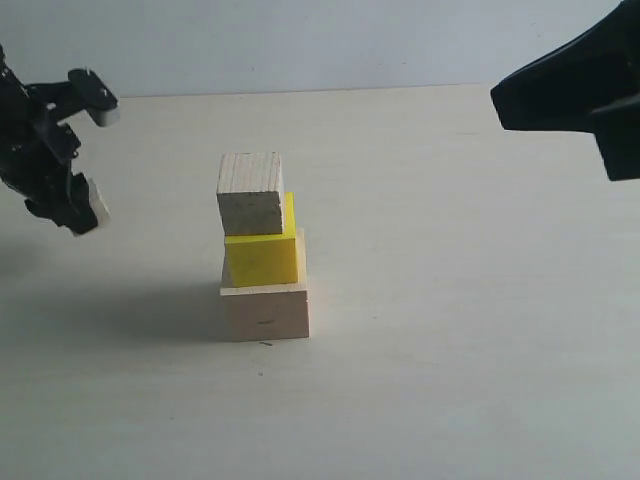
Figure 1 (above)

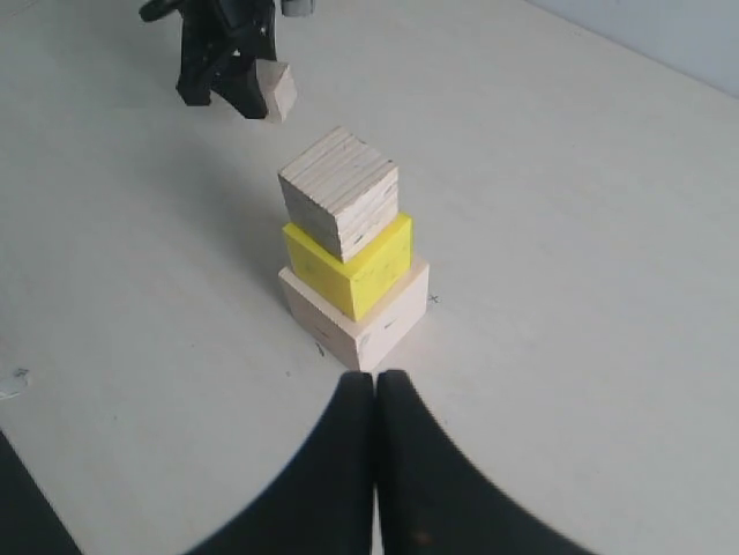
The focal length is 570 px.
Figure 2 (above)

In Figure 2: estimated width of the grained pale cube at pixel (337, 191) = 2.6 in
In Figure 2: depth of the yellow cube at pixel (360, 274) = 13.9 in
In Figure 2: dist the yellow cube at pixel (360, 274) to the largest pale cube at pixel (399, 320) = 4.0 in
